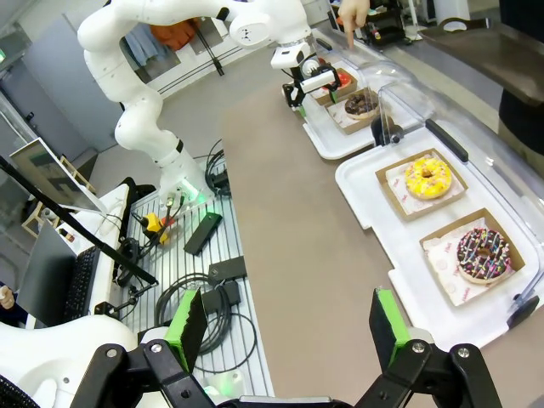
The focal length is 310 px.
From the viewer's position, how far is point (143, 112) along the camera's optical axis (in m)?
0.835

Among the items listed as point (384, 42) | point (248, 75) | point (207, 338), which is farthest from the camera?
point (248, 75)

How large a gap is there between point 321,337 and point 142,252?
74.7 centimetres

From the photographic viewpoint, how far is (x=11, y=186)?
7.984 feet

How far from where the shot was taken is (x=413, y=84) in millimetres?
495

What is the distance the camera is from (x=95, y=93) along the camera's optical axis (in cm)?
357.6

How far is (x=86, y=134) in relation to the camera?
399.4 centimetres

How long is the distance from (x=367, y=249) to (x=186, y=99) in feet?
12.086

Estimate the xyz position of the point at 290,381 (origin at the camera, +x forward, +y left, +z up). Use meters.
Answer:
(0.437, -0.027, -0.270)

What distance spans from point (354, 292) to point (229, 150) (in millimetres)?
594

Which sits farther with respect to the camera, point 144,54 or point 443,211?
point 144,54

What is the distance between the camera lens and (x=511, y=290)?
363 millimetres

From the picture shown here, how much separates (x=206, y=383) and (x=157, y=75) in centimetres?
421.8

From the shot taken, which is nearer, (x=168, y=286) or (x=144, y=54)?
(x=168, y=286)

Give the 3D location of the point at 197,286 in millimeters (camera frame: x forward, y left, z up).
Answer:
(809, 206, -205)

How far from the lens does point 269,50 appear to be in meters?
3.624

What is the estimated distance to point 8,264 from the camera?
6.680 ft

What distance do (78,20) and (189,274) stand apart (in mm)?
3981

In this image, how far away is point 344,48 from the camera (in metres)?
0.694

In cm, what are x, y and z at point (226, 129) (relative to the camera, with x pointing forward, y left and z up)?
(101.0, 15.7, 27.4)

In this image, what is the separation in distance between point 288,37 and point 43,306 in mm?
1051

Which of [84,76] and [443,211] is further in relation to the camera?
[84,76]

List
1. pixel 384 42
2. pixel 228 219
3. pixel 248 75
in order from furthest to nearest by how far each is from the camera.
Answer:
pixel 248 75 > pixel 384 42 > pixel 228 219
